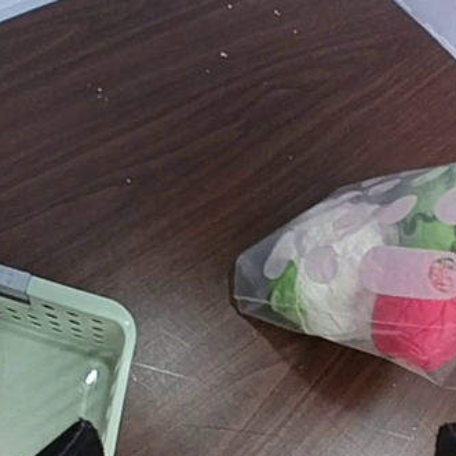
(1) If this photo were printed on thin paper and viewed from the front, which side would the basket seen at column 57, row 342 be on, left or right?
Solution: Left.
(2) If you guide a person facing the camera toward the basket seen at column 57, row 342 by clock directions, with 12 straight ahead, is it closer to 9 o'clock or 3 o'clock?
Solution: 3 o'clock.
